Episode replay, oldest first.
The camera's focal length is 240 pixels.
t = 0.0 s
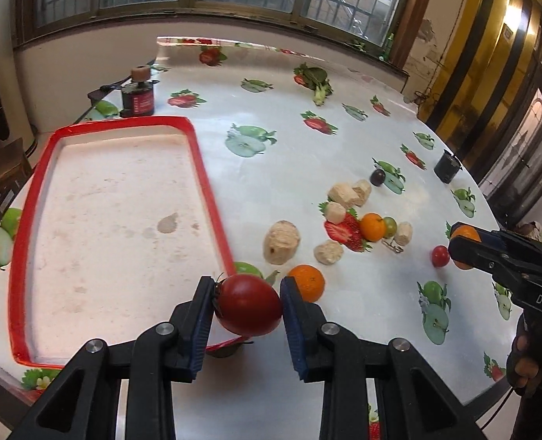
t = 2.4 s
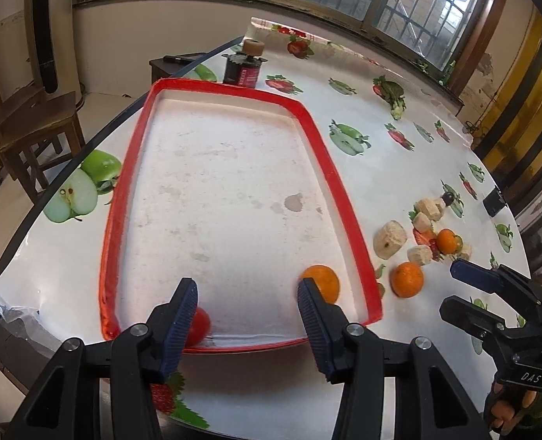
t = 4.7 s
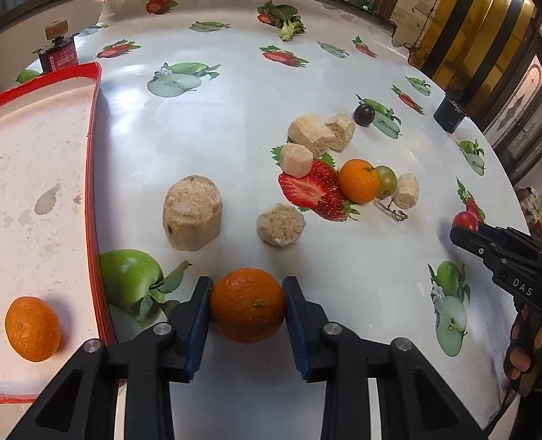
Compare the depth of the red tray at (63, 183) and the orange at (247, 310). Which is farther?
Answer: red tray
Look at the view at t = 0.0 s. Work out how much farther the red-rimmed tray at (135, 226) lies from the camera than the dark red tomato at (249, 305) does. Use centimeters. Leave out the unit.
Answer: 11.1
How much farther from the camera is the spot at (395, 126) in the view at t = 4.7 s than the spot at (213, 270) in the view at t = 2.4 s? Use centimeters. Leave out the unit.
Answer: 11.5
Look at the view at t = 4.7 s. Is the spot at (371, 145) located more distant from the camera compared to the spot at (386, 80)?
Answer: no
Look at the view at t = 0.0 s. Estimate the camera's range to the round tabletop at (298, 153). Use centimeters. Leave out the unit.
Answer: 36.5
